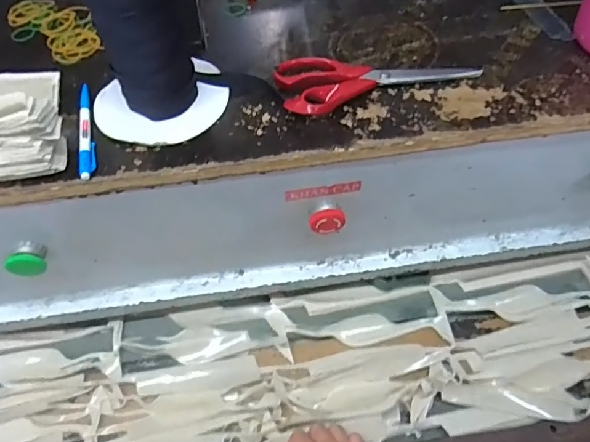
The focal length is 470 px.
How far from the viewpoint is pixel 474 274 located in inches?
25.66

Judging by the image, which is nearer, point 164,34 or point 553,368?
point 164,34

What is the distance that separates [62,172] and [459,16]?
47.2cm

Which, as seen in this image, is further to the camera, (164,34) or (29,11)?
(29,11)

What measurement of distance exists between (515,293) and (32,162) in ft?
1.966

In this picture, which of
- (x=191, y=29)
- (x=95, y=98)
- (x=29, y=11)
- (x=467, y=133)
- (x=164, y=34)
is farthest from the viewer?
(x=29, y=11)

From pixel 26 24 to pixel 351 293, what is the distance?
0.547 m

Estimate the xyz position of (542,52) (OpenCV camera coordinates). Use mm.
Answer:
(267, -183, 511)

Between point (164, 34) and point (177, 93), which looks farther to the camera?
point (177, 93)

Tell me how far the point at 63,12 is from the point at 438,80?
0.472 m

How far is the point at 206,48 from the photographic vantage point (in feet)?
1.781

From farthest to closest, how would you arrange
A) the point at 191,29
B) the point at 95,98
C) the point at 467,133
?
1. the point at 191,29
2. the point at 95,98
3. the point at 467,133

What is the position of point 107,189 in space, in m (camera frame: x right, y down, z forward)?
(-0.175, -0.029, 0.440)

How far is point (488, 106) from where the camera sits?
1.525 ft

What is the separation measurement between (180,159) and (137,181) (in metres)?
0.044

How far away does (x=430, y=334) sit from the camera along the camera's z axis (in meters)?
0.620

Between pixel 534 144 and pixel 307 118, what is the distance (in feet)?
0.768

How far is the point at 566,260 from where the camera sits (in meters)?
0.656

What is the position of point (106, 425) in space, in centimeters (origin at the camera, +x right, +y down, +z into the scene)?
(-23.0, 24.9, 57.5)

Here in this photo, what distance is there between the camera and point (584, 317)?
62.1 cm

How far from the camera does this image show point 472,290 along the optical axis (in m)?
0.645

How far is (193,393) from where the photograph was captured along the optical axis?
587 millimetres

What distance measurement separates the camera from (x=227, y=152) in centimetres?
44.3
